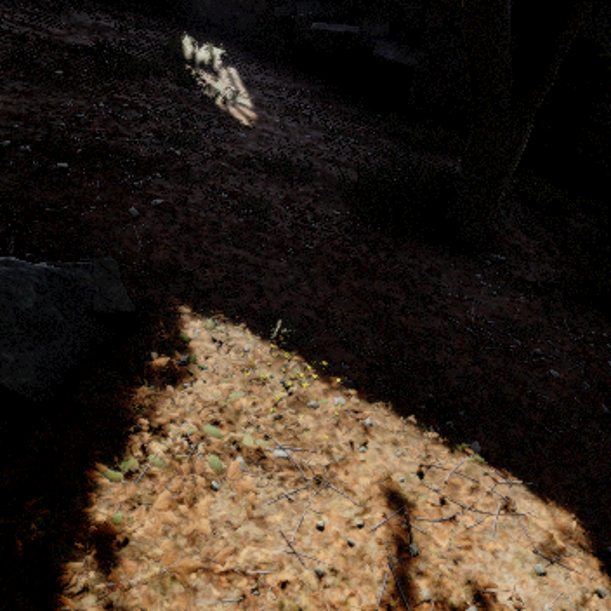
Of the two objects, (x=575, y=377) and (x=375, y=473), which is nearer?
(x=375, y=473)

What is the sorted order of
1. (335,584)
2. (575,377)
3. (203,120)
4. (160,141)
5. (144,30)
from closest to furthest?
(335,584), (575,377), (160,141), (203,120), (144,30)

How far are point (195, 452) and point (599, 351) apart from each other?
4005mm

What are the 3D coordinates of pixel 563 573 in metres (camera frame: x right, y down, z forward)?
(1.42, 1.48, 2.91)

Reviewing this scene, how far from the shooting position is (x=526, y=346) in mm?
4860

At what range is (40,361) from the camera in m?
3.13

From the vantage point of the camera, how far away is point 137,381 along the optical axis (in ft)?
10.8

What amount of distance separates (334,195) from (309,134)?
2.01 metres

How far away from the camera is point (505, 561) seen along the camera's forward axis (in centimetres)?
291

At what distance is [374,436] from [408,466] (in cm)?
28

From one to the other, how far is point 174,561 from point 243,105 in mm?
7291

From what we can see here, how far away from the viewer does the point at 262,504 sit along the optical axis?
284 centimetres

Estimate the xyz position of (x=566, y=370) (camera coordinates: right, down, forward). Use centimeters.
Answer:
(225, 56, 469)

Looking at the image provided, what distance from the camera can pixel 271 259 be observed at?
16.3 feet

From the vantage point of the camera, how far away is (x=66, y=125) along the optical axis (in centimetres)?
613

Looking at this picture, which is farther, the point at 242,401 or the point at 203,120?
the point at 203,120

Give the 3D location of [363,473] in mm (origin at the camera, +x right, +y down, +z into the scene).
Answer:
(342, 985, 3184)

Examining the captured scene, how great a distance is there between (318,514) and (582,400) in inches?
105

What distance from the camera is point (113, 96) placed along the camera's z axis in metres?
7.31

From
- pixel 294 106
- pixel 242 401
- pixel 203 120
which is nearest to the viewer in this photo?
pixel 242 401

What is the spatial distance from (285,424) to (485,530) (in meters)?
1.31

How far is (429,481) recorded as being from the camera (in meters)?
3.26

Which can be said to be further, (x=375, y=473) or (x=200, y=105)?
(x=200, y=105)
